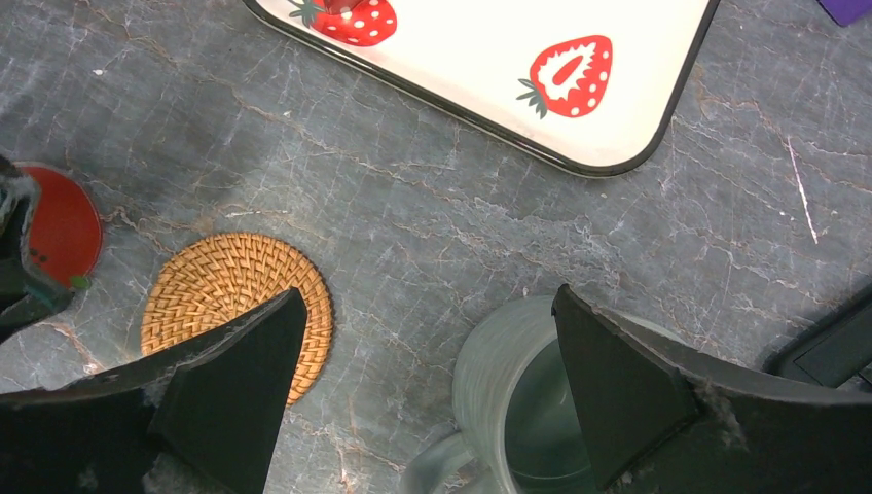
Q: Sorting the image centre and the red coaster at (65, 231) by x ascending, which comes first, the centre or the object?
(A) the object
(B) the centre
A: (A)
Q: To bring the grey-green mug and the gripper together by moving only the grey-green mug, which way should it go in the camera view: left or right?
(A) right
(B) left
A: (B)
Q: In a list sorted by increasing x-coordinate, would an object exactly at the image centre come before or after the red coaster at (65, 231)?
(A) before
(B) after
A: (B)
